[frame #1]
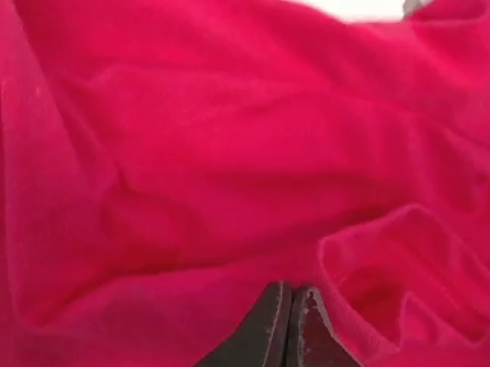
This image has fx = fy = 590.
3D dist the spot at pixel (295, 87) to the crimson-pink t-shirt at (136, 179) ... 59 millimetres.
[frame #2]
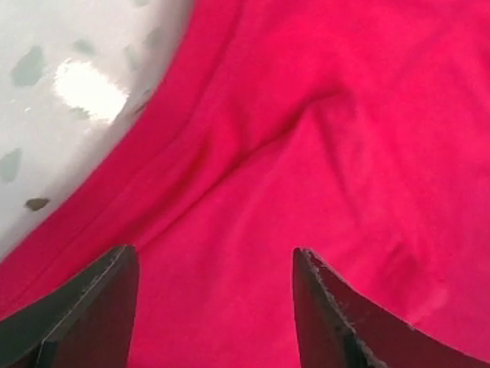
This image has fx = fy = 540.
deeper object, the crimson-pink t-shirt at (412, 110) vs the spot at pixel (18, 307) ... The crimson-pink t-shirt at (412, 110).
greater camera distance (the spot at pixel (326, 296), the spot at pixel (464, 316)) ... The spot at pixel (464, 316).
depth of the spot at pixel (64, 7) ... 204 millimetres.
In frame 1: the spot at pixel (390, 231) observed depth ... 205 millimetres.
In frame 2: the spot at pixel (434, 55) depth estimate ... 292 millimetres.
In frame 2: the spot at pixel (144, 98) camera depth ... 223 millimetres.
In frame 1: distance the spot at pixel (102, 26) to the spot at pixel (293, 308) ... 110 millimetres.
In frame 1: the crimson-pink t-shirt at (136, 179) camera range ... 184 millimetres.
